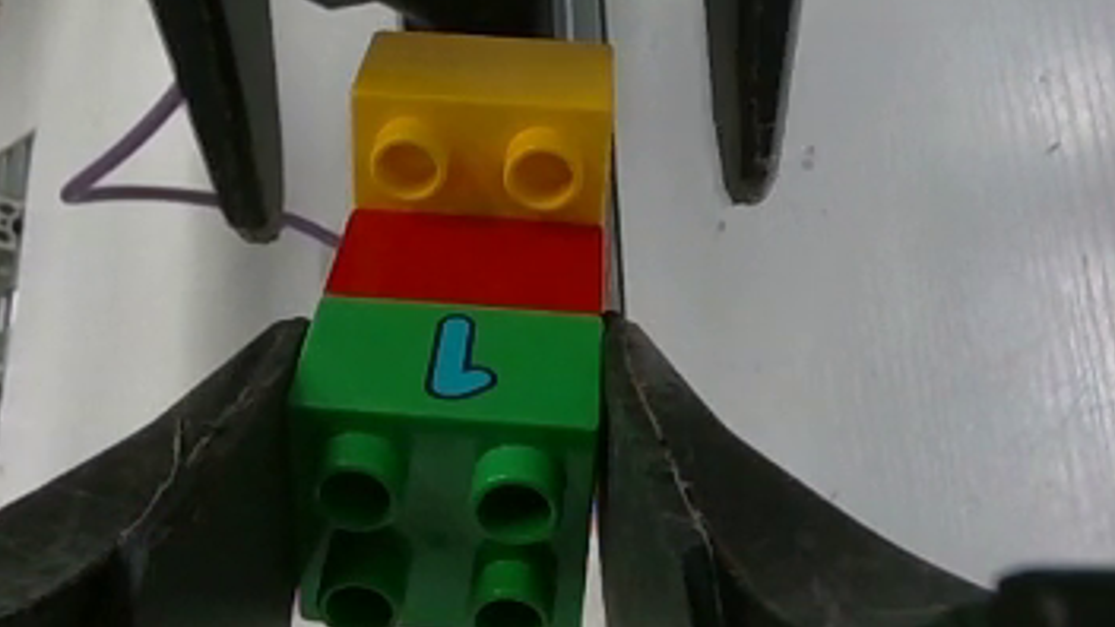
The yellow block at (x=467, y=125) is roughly 1.2 inches across.
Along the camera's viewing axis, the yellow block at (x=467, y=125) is 5.8 inches out.
